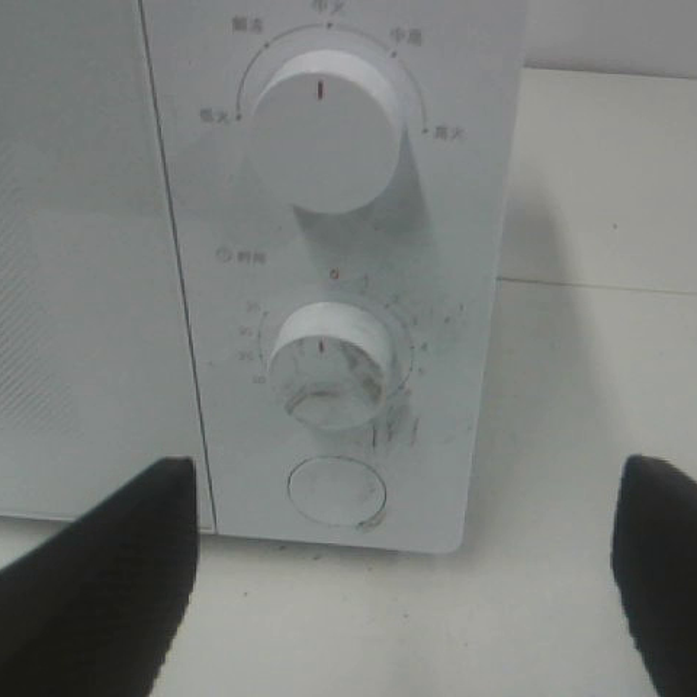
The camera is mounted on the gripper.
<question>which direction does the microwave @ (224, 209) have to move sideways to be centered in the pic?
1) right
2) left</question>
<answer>1)</answer>
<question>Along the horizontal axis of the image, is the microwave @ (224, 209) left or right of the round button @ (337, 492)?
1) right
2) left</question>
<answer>2)</answer>
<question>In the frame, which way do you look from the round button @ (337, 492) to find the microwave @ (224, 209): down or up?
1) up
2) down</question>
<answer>1)</answer>
